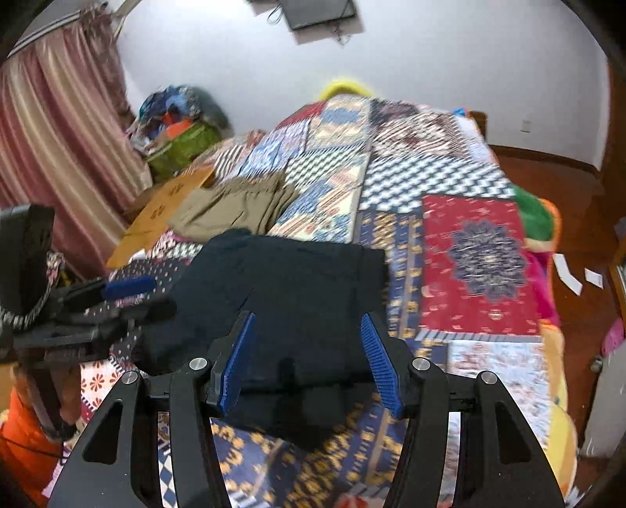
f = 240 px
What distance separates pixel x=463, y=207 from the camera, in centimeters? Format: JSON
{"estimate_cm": 28.6}
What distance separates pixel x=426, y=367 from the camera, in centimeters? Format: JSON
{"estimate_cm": 7.0}
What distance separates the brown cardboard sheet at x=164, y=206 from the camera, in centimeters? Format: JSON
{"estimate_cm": 79.3}
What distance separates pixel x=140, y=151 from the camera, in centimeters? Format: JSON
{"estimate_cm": 141.3}
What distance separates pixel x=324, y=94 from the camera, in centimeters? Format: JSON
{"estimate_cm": 126.4}
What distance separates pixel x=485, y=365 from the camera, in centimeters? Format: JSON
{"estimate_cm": 16.6}
